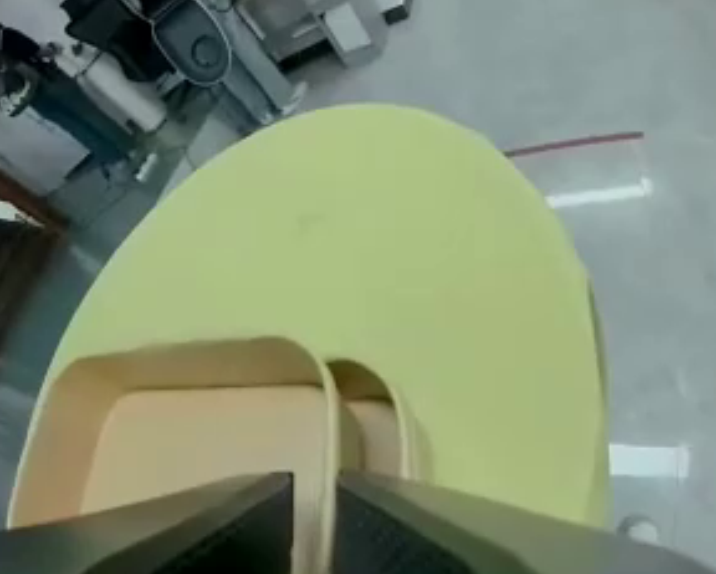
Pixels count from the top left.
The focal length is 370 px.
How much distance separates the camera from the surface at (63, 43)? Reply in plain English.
That's 2.20 m.
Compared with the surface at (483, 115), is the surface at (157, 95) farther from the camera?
yep
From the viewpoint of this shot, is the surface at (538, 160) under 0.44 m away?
nope
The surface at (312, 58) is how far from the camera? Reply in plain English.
Estimated at 2.33 m.
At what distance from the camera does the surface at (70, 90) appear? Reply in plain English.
It's about 2.00 m away.
